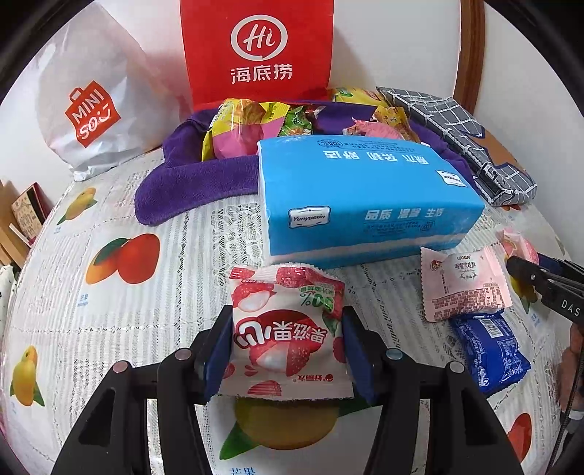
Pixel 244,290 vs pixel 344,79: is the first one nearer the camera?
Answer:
Yes
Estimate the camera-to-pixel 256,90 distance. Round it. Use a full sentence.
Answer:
From the lens, pixel 256,90 is about 28 cm away.
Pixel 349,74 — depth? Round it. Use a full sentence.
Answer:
The depth of pixel 349,74 is 36 cm.
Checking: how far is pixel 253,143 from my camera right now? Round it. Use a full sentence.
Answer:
From the lens, pixel 253,143 is about 20 cm away.
